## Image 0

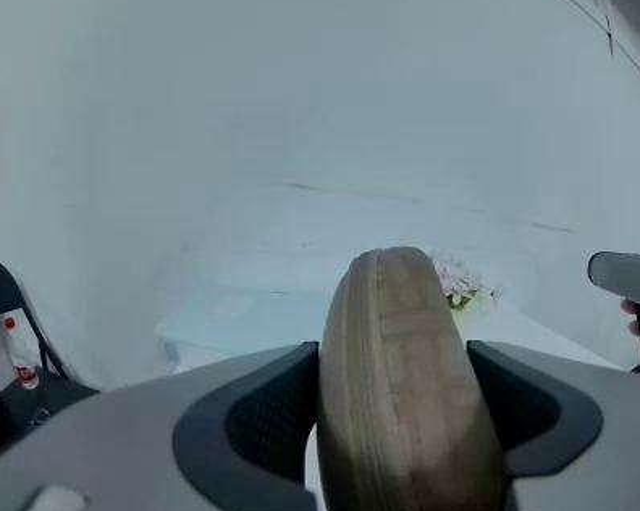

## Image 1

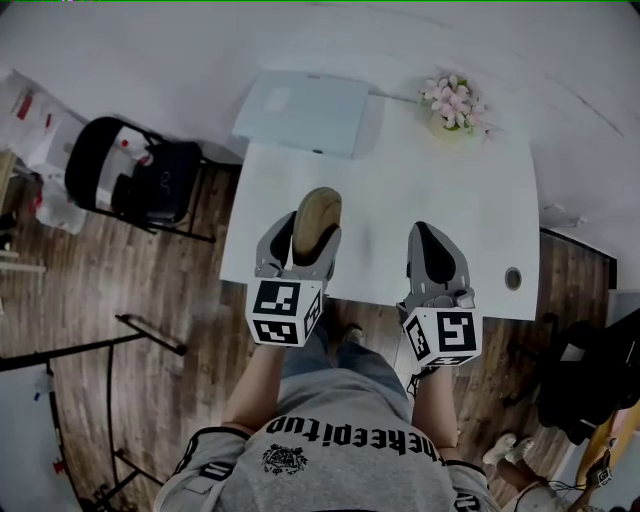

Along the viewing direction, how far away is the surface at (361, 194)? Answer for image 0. 535 millimetres
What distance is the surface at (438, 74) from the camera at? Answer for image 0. 460 millimetres
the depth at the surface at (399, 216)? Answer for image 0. 547 millimetres
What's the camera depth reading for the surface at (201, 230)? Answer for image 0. 547 millimetres
